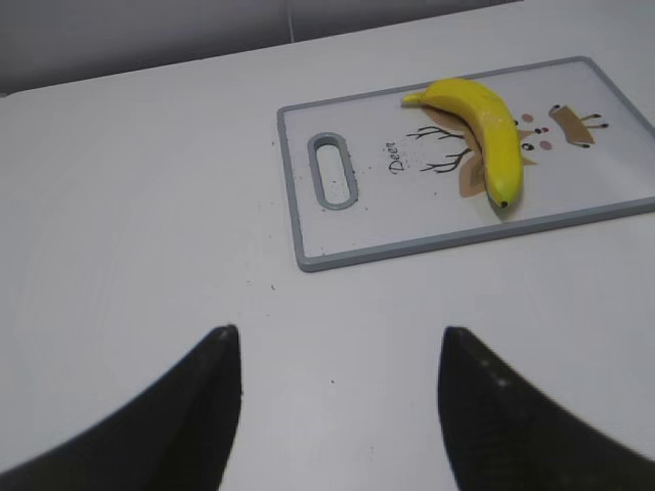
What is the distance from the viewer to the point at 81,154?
560mm

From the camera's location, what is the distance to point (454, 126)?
0.523 meters

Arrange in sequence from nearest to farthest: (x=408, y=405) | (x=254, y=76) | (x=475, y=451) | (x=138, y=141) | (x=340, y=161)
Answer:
(x=475, y=451), (x=408, y=405), (x=340, y=161), (x=138, y=141), (x=254, y=76)

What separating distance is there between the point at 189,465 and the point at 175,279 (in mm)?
369

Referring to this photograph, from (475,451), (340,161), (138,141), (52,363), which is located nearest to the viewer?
(475,451)

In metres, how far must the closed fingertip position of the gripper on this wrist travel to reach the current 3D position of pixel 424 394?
0.254

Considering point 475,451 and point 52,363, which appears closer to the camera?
point 475,451

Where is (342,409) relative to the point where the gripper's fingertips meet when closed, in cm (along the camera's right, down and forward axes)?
(0.7, 9.0, 23.0)

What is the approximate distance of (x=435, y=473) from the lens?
12.55 inches

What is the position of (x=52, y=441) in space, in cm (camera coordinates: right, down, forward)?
(-19.2, 14.9, 35.4)

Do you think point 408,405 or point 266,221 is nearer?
point 408,405

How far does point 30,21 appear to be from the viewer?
2.065 ft

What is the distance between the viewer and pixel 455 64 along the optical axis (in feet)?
1.981

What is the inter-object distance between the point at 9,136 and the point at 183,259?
1.027 feet

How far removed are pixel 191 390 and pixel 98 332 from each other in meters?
0.364

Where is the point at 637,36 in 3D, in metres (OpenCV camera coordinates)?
(0.372, -0.232, 0.611)

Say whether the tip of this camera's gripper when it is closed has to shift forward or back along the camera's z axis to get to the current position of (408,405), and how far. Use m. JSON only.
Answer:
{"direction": "forward", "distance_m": 0.228}

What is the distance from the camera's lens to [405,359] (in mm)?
370

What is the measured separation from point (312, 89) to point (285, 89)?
0.111ft

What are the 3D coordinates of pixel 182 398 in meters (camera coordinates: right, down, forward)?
(-0.024, 0.028, 0.085)

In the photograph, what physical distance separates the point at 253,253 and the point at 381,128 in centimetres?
19.7

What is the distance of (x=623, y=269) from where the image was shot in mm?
404

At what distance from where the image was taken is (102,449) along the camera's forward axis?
0.070 meters

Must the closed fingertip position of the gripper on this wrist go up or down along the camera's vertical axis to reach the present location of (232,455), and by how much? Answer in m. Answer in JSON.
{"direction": "down", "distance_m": 0.116}

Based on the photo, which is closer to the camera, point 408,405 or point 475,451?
point 475,451

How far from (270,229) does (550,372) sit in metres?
0.255

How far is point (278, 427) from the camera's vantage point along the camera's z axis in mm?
347
